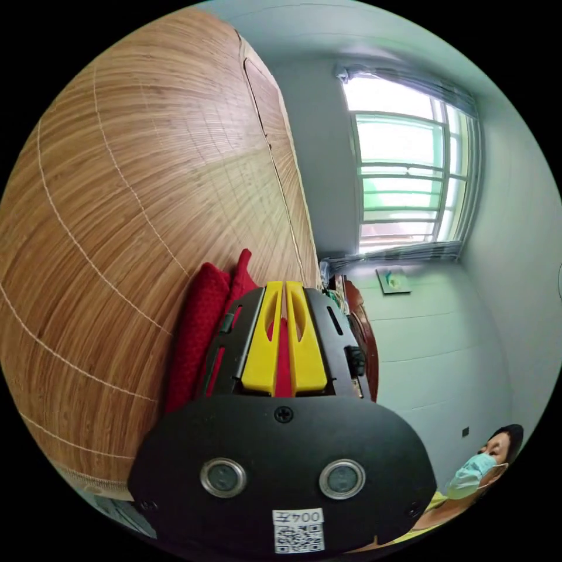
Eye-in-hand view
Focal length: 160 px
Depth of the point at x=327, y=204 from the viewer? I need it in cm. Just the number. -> 198
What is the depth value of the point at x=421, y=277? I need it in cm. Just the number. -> 202
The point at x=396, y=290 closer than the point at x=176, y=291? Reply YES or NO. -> NO
